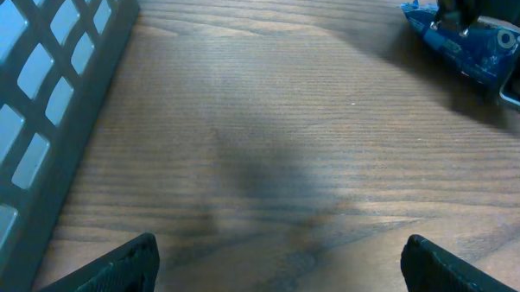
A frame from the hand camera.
**Please give the horizontal and the vertical move that line up the jaws with the blue Oreo pack.**
Right: 17.2cm; up: 4.3cm.

**How far does the hand have to reach forward to get level with the blue Oreo pack?**
About 18.0cm.

